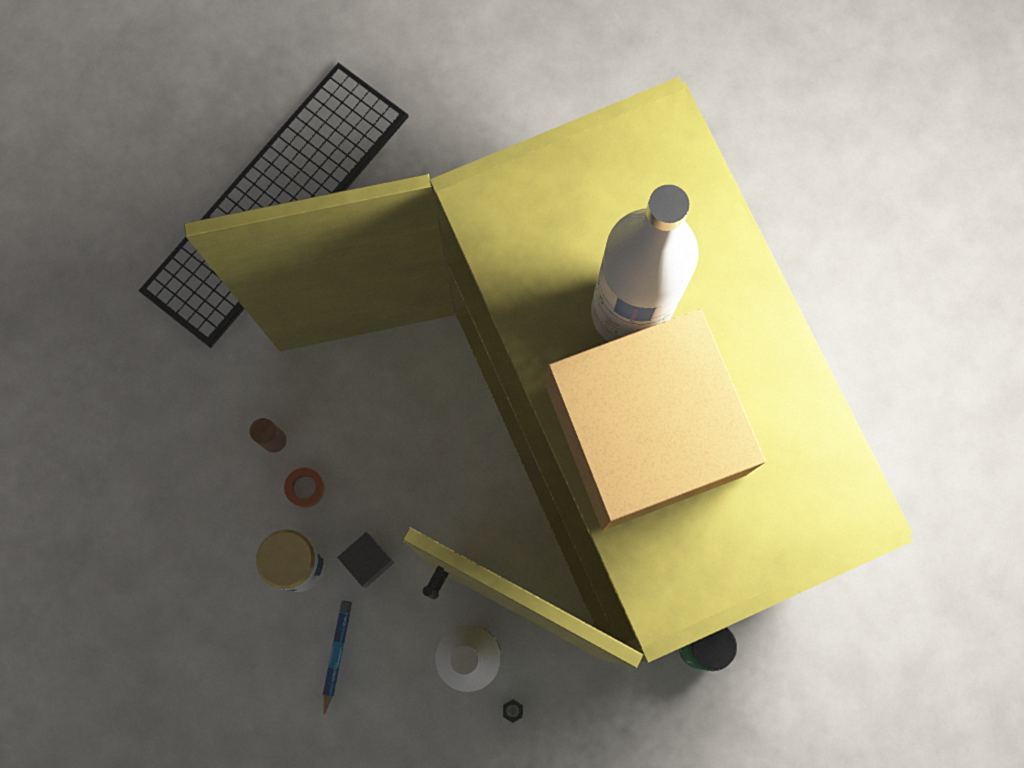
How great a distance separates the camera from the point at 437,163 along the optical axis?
1.757 meters

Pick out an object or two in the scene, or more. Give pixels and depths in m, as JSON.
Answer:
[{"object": "marker", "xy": [336, 653], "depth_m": 1.605}, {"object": "box", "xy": [652, 419], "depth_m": 1.074}]

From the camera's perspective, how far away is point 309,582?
157.1 cm

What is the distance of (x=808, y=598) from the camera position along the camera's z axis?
5.361 ft

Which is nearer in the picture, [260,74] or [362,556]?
[362,556]

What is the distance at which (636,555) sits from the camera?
3.763 ft

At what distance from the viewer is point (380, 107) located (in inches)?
69.13

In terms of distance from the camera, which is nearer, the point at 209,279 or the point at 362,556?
the point at 362,556

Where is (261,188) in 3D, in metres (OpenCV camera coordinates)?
(-0.352, -0.275, 1.732)

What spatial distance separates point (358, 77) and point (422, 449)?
54.7 centimetres

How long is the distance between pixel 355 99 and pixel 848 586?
3.147 ft

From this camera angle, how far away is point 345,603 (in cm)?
161.8

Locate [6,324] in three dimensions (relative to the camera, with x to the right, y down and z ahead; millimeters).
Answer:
(-701, -83, 1709)

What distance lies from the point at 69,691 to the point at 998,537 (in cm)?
124.6

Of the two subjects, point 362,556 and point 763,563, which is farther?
point 362,556

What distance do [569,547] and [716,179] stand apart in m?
0.602

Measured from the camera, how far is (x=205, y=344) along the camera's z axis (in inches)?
66.97

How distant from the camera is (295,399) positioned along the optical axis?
66.46 inches
